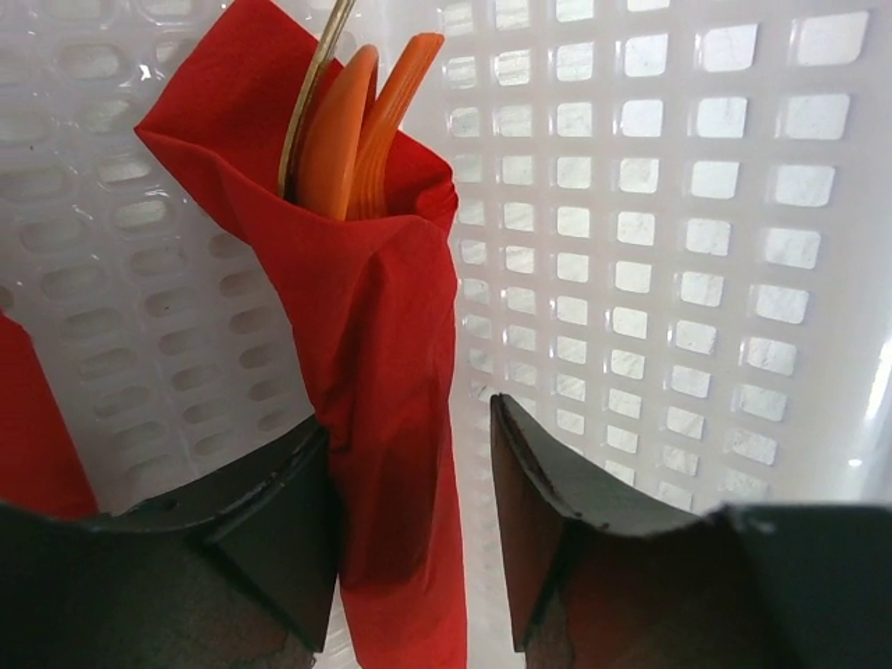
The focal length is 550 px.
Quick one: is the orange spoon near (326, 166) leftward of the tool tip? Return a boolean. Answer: True
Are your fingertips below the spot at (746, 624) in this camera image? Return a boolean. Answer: False.
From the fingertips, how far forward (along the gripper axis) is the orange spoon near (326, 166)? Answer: Approx. 0.4 inches.
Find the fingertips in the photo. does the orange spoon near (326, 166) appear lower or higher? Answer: Higher.
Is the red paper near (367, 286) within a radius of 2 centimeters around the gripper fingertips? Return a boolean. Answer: False
